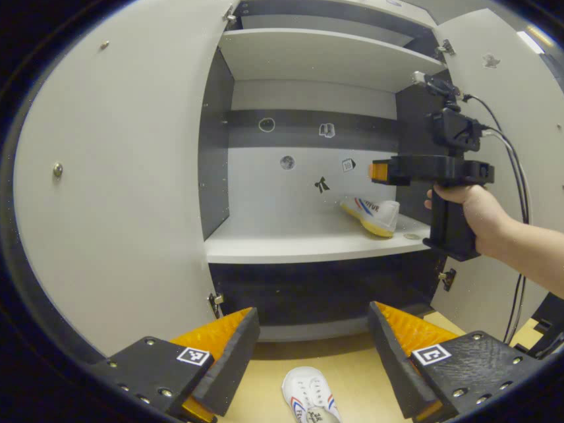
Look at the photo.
The camera sees the spot at pixel (371, 346) at a depth of 394 mm.
The distance from the camera to the spot at pixel (368, 339) is 422 mm.
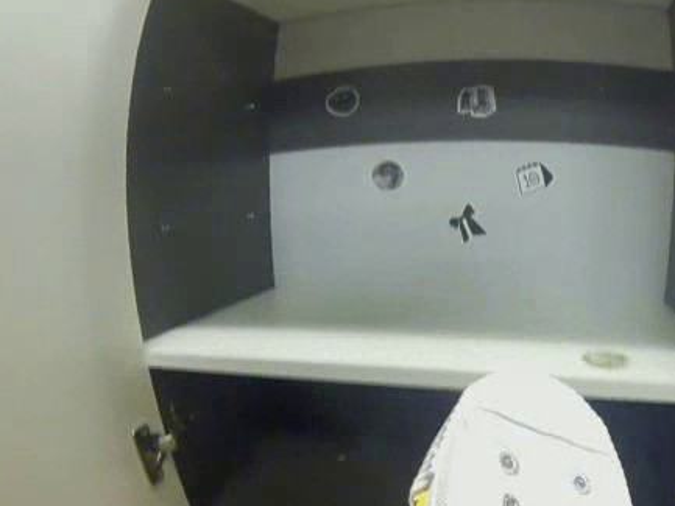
The camera sees the spot at pixel (599, 80) at a depth of 501 mm.
The distance from the camera to the spot at pixel (591, 50) is 500 mm.
